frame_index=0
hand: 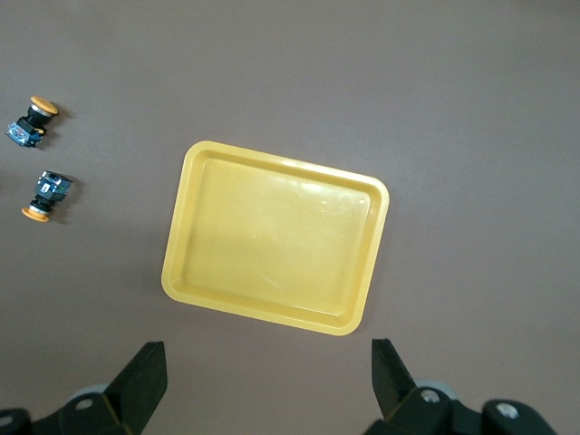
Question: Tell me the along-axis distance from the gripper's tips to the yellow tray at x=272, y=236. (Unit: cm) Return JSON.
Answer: {"estimate_cm": 42.2}

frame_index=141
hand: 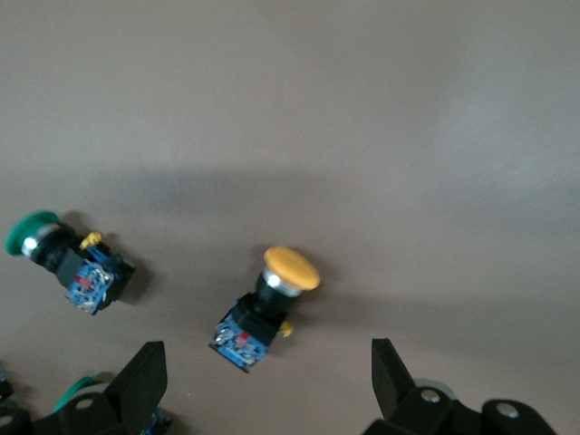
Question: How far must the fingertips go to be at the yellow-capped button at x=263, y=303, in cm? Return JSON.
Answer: {"estimate_cm": 5.7}

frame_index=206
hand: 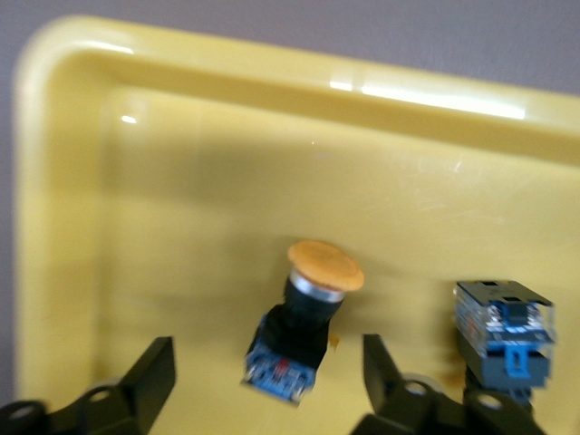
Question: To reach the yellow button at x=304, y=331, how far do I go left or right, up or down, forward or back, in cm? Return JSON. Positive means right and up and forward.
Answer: {"right_cm": 1.7, "up_cm": 0.5, "forward_cm": 0.5}

